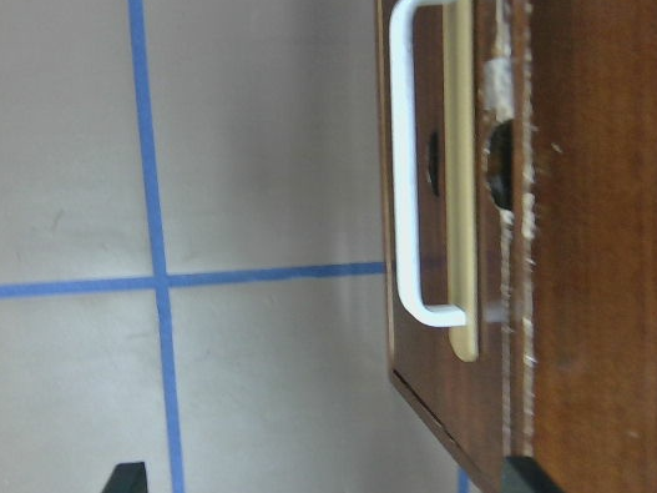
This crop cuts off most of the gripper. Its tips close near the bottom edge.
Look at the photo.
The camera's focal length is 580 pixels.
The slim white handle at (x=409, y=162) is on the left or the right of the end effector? right
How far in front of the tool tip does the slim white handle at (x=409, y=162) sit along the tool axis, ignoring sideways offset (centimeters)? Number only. 14.6
